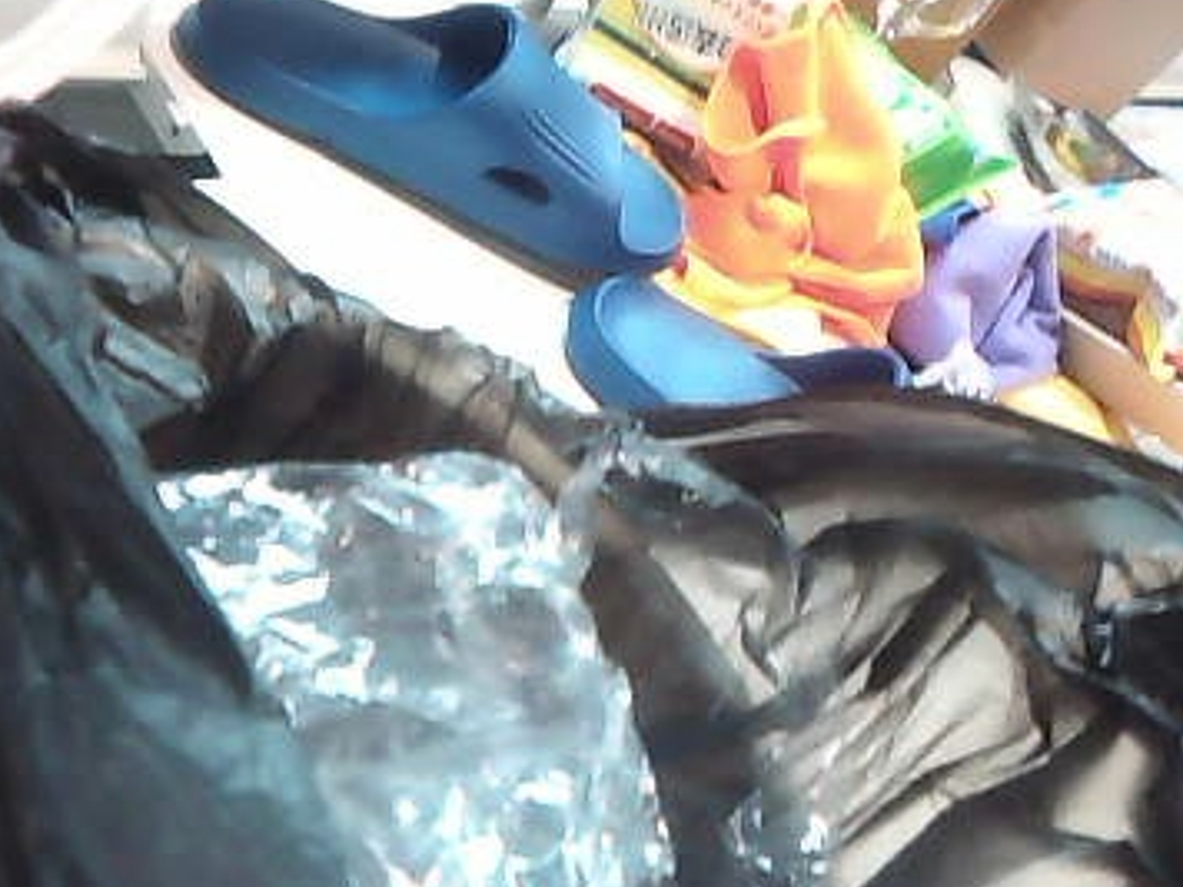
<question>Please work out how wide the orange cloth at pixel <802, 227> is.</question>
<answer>12.4 cm</answer>
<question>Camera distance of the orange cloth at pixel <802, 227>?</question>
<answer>86.5 cm</answer>
